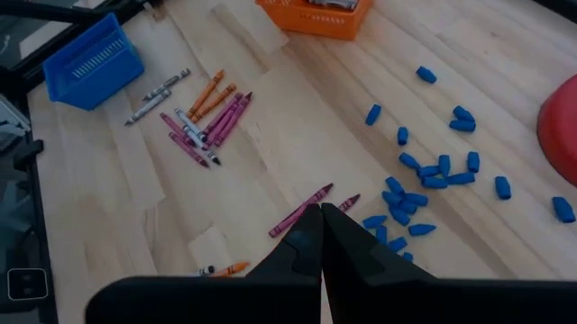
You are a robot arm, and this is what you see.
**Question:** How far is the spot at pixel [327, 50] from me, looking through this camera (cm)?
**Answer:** Close to 41.6 centimetres.

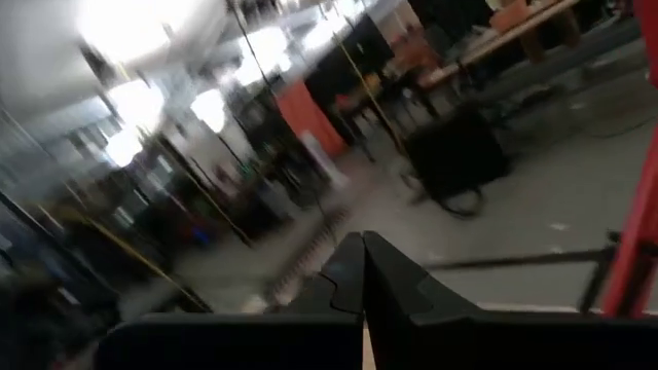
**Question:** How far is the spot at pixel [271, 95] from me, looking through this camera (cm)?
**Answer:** Close to 433.0 centimetres.

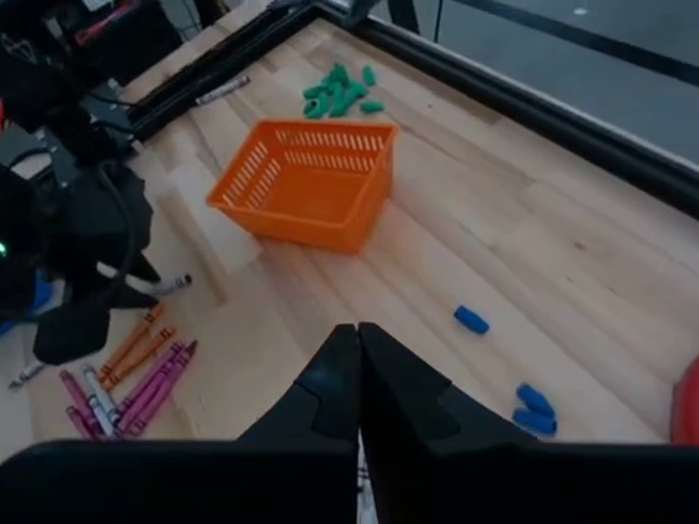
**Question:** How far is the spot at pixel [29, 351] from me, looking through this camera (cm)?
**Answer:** Close to 46.9 centimetres.

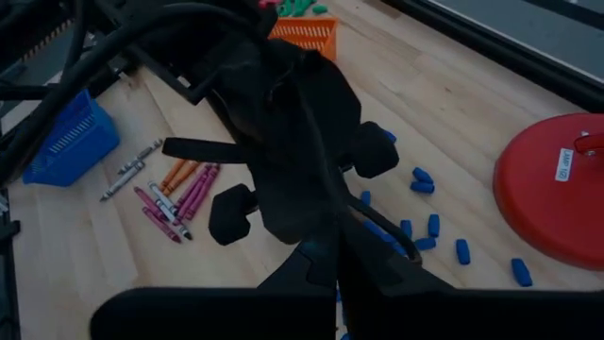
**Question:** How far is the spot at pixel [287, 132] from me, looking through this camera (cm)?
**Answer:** Close to 18.0 centimetres.

